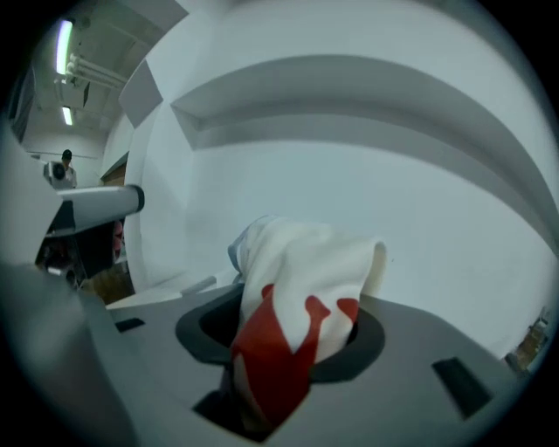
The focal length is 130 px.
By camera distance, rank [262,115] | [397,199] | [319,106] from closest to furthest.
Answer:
[397,199] → [319,106] → [262,115]

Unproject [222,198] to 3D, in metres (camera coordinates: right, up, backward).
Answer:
(-0.192, 0.081, -0.421)

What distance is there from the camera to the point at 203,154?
44.0 cm

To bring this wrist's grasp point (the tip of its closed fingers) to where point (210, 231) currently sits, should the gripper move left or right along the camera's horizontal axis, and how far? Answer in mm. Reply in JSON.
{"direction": "left", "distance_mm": 242}

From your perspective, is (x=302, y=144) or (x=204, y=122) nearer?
(x=302, y=144)

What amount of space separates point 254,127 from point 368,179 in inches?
14.35

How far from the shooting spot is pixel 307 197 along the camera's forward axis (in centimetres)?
33.1

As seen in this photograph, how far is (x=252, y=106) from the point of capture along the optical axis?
1.164 ft

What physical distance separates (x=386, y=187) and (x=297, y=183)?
226mm

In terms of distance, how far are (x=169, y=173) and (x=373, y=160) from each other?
2.166 ft

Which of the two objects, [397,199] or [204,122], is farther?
[204,122]

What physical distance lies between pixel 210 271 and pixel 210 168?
1.296 feet

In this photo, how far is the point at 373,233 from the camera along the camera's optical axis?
0.28 meters

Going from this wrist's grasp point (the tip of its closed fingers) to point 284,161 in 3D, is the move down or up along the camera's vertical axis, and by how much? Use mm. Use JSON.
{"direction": "up", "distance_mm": 222}

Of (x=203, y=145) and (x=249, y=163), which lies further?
(x=203, y=145)

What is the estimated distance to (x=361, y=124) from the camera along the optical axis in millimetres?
264

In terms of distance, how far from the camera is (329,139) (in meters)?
0.30

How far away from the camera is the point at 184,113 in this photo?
365 millimetres

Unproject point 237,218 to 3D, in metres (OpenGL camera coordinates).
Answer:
(-0.133, 0.012, -0.405)

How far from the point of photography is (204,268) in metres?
0.48

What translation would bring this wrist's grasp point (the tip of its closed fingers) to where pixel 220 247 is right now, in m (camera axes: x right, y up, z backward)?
(-0.200, -0.035, -0.333)

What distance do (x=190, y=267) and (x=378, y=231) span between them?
0.71m

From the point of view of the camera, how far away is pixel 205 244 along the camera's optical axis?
46.5cm

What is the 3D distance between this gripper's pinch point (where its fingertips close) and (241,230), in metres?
0.32

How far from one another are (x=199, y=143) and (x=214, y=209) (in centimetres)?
29.4

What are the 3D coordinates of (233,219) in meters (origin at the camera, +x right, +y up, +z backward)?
(-0.146, 0.010, -0.410)

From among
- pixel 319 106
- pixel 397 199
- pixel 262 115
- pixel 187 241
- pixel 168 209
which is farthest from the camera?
pixel 187 241
